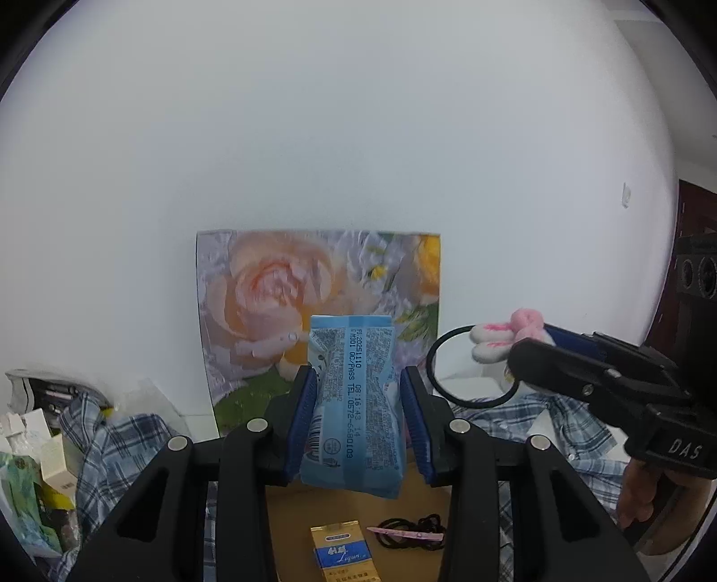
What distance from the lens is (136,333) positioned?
29.1 cm

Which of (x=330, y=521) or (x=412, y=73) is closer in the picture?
(x=330, y=521)

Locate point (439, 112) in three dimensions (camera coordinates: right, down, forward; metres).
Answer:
(0.120, -0.282, 0.324)

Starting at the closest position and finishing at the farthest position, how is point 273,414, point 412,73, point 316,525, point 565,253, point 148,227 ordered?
point 273,414 < point 316,525 < point 148,227 < point 412,73 < point 565,253

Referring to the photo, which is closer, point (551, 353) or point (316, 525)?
point (551, 353)

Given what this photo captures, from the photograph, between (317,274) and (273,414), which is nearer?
(273,414)

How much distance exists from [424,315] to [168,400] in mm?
413

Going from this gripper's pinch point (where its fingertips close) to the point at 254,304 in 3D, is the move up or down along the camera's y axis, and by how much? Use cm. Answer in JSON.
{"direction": "up", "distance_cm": 3.2}

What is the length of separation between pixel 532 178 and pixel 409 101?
30.0cm

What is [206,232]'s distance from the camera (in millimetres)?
267

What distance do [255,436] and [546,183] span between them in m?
0.643

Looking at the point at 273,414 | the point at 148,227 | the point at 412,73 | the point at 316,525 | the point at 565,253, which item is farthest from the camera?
the point at 565,253

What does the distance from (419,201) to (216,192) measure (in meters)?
0.271

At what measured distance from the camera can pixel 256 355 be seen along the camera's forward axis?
0.295 m

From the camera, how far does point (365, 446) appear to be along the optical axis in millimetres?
84

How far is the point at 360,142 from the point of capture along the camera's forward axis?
0.311 metres

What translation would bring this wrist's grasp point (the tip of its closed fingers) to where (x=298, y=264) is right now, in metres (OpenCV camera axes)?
(-0.066, -0.076, 0.166)

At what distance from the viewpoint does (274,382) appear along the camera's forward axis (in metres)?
0.304

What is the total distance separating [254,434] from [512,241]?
0.533 m

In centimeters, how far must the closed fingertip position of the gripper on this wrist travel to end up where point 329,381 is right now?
3.4

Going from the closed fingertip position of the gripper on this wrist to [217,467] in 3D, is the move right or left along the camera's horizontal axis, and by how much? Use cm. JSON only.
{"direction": "left", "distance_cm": 4.0}

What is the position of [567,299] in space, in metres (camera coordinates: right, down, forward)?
(0.589, -0.008, 0.610)

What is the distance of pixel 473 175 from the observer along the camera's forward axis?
38.2cm

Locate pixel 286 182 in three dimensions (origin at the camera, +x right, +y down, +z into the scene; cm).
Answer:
(-8.7, -14.3, 30.0)

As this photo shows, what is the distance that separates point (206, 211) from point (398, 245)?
237 millimetres

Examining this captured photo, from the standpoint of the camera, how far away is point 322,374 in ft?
0.337

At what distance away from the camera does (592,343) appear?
110mm
